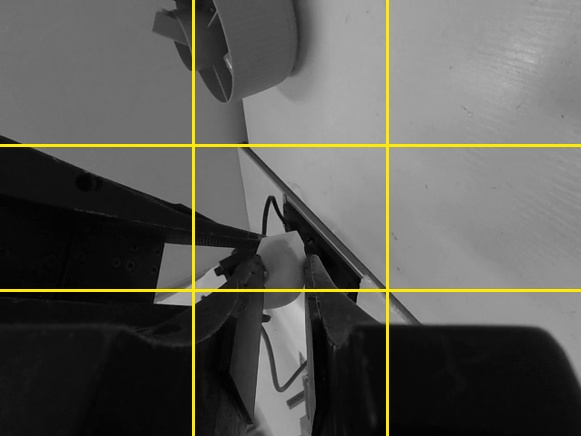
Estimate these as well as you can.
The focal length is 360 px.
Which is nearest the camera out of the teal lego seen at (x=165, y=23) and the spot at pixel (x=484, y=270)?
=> the spot at pixel (x=484, y=270)
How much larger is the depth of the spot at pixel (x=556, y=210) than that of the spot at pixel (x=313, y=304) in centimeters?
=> roughly 12.4 cm
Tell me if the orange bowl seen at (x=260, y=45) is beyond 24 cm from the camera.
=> yep
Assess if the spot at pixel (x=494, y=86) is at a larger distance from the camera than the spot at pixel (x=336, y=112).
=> nope
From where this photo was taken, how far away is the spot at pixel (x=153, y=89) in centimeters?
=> roughly 58.4 cm
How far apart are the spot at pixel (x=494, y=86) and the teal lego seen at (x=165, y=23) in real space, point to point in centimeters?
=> roughly 30.6 cm
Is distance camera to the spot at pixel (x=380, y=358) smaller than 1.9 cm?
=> nope
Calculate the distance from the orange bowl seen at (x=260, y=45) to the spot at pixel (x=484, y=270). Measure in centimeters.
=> roughly 28.9 cm
